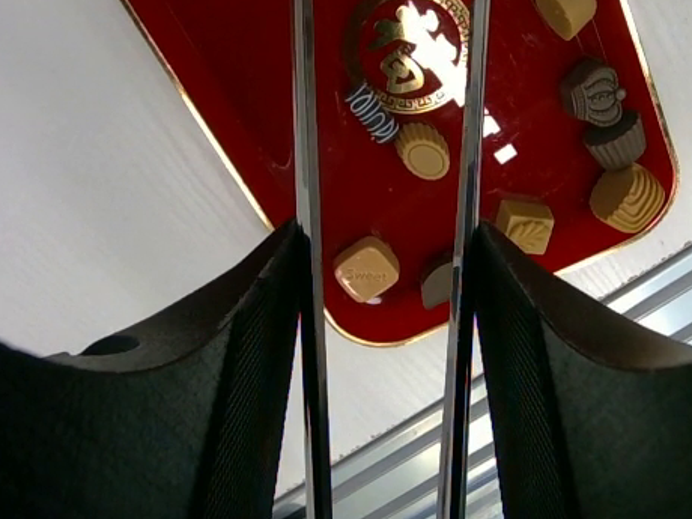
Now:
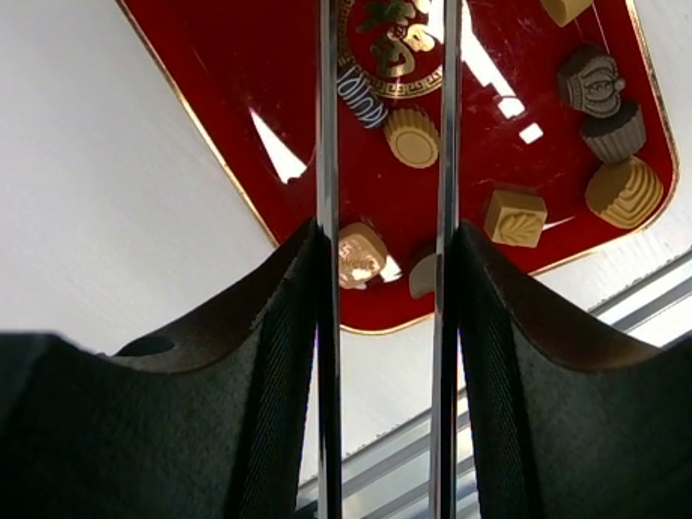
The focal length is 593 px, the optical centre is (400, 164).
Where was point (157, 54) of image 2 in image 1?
[174, 76]
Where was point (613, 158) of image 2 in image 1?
[615, 165]
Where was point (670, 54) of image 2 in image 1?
[665, 65]
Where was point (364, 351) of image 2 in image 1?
[376, 364]
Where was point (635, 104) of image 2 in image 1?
[635, 113]
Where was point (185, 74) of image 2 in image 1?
[201, 95]
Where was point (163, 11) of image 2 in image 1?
[178, 34]
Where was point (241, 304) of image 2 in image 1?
on the gripper
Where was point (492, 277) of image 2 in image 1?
on the gripper
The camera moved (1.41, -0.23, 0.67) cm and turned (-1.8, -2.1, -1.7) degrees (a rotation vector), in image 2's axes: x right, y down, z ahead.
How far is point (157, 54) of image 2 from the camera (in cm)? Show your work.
Same point in image 1: (174, 76)
Lens distortion: small
Corrected for the turn = (174, 76) rotated by (1.8, 2.1, 1.7) degrees = (200, 52)
Shift in x = 200 − 157 = 43 px
Pixels from centre = 200 − 400 = -200 px
Depth = (focal length × move right − pixels from centre × move ahead) ÷ shift = (593 × 1.41 − (-200) × 0.67) ÷ 43 = (836.13 − (-134)) ÷ 43 = 970.13 ÷ 43 = 22.6 cm
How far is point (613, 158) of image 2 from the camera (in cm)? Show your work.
Same point in image 1: (615, 165)
Lens distortion: small
Corrected for the turn = (615, 165) rotated by (1.8, 2.1, 1.7) degrees = (640, 153)
Shift in x = 640 − 613 = 27 px
Pixels from centre = 640 − 400 = 240 px
Depth = (focal length × move right − pixels from centre × move ahead) ÷ shift = (593 × 1.41 − 240 × 0.67) ÷ 27 = (836.13 − 160.8) ÷ 27 = 675.33 ÷ 27 = 25.0 cm
